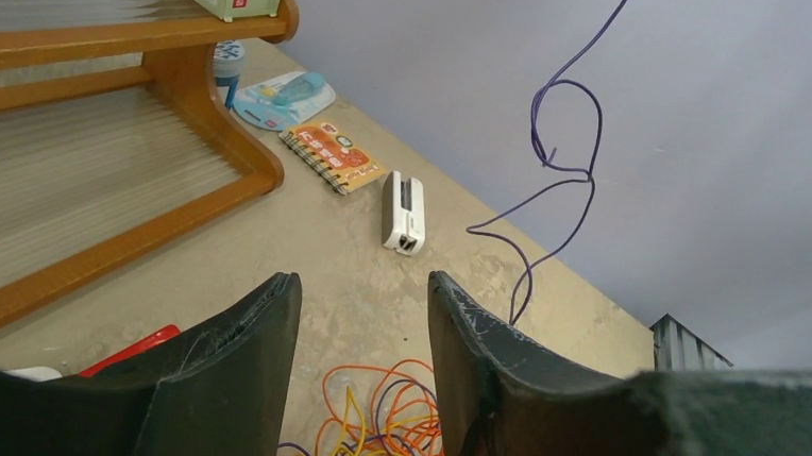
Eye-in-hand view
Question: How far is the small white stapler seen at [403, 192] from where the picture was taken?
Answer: 505 millimeters

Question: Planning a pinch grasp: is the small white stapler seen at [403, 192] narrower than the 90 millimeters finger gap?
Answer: Yes

